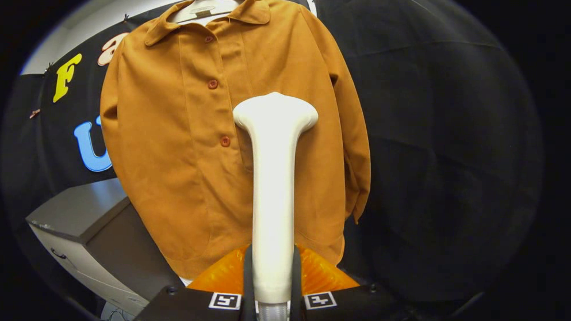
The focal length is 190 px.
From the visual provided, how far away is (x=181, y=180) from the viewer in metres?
0.241

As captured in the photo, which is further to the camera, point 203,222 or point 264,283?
point 203,222

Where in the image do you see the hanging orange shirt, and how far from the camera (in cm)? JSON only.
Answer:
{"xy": [178, 141], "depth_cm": 23.6}

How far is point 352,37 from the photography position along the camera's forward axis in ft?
1.995

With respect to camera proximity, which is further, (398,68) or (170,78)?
(398,68)

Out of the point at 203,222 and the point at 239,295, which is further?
the point at 203,222

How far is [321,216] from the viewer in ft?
0.919

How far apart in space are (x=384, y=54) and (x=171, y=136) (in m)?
0.703

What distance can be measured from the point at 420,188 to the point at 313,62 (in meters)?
0.516

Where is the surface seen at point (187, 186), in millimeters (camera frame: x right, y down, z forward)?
(-141, 43, 244)

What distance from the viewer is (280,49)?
23.8cm

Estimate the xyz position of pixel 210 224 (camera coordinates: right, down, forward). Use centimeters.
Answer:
(-11.2, 11.1, 25.3)

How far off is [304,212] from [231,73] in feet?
0.850

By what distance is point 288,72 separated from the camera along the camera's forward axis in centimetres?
24.8

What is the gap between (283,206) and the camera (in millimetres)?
133

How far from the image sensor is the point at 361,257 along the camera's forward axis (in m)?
0.739

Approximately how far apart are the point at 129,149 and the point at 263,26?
30.9 cm

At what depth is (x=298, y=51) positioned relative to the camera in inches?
9.57
